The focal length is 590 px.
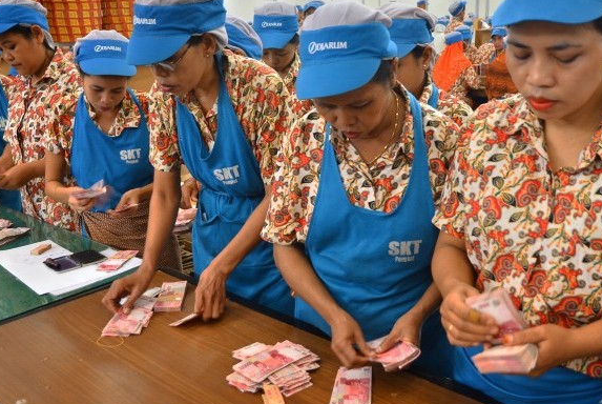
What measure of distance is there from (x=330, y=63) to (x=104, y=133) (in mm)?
1764

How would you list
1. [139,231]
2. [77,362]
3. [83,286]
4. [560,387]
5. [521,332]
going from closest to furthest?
1. [521,332]
2. [560,387]
3. [77,362]
4. [83,286]
5. [139,231]

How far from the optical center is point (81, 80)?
10.4ft

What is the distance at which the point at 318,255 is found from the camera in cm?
185

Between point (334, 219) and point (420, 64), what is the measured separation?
1479 millimetres

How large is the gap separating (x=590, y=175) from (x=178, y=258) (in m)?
2.41

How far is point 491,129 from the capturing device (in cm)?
144

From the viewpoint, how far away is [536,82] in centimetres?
122

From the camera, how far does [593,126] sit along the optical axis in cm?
131

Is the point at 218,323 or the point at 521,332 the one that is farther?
the point at 218,323

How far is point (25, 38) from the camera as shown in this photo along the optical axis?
3.34m

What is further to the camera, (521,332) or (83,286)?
(83,286)

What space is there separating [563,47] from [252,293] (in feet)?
5.32

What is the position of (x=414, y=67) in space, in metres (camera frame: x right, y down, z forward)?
(0.56, -0.66, 2.89)

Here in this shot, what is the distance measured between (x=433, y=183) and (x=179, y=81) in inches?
38.4

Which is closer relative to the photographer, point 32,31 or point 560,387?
point 560,387

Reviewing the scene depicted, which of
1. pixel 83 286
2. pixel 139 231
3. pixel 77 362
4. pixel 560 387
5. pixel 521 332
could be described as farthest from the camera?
pixel 139 231

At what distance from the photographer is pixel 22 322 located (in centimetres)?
206

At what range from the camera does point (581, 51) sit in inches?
46.1

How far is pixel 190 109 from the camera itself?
2.31m

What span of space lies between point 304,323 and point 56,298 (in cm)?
98

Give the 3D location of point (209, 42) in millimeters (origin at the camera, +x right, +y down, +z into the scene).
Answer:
(-326, -573, 2184)

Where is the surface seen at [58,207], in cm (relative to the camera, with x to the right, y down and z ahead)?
(-137, 4, 349)
